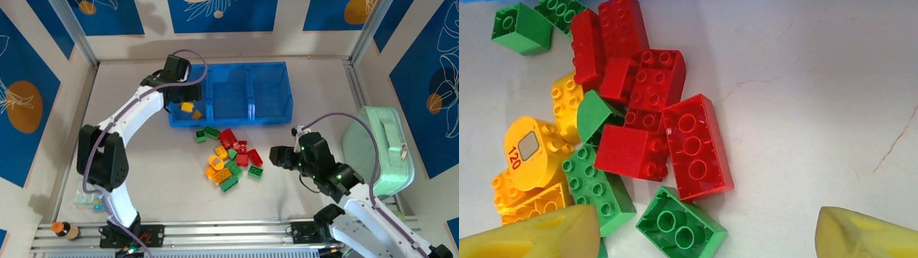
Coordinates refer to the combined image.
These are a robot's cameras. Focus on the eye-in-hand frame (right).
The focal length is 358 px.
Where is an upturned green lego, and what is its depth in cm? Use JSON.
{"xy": [682, 230], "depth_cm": 21.9}
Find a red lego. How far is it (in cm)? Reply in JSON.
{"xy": [697, 146], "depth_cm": 23.5}
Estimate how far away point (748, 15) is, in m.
0.27
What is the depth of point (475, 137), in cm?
35.6
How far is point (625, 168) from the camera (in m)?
0.24
